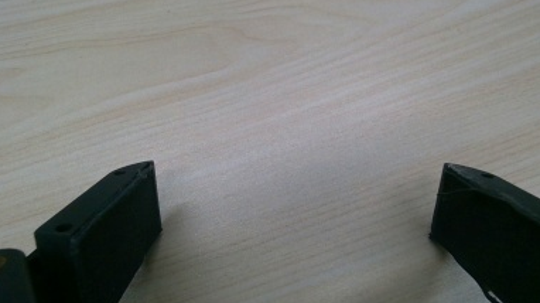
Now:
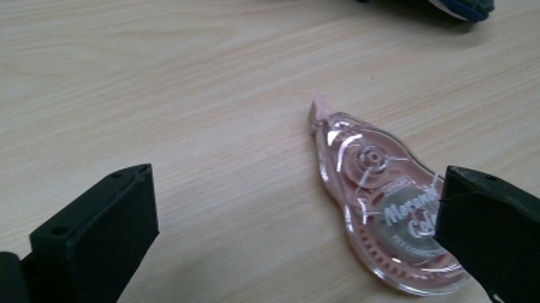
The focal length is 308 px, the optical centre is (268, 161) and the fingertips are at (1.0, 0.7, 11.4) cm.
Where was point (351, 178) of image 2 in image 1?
out of view
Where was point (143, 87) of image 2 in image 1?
[387, 57]
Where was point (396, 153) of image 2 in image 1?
out of view
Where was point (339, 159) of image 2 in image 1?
out of view
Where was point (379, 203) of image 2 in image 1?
out of view
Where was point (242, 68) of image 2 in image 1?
[496, 37]
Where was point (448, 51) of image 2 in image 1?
out of view
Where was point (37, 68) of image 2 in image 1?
[265, 33]
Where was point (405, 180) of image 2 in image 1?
out of view
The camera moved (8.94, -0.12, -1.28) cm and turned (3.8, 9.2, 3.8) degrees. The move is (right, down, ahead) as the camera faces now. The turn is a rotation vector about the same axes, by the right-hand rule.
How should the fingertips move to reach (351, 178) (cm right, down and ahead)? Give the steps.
In image 1: out of view, so can't triangulate
Estimated depth ≈ 12.7 cm
Right of the camera = (x - centre x) × depth / focal length = (351 - 268) × 12.7 / 308 = 3.4 cm
Down from the camera = (y - centre y) × depth / focal length = (178 - 161) × 12.7 / 308 = 0.7 cm
Offset = (right, down, depth) - fingertips = (3.4, 0.7, 12.7) - (1.0, 0.7, 11.4) = (2.4, 0.0, 1.3) cm
Between the fingers? maybe
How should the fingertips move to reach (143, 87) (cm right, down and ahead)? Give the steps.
In image 1: (387, 57)
Lens distortion: small
Without the rotation = (387, 57) rotated by (-3.8, -9.2, -3.8) degrees = (325, 78)
Parallax in x = 325 - 143 = 182 px
Pixels from centre = 325 - 268 = 57 px
Depth = (focal length × move right - pixels from centre × move ahead) / parallax = (308 × 8.94 - 57 × (-1.28)) / 182 = (2753.52 - (-72.96)) / 182 = 2826.48 / 182 = 15.5 cm
Right of the camera = (x - centre x) × depth / focal length = (143 - 268) × 15.5 / 308 = -6.3 cm
Down from the camera = (y - centre y) × depth / focal length = (87 - 161) × 15.5 / 308 = -3.7 cm
Offset = (right, down, depth) - fingertips = (-6.3, -3.7, 15.5) - (1.0, 0.7, 11.4) = (-7.3, -4.4, 4.1) cm
Between the fingers? no
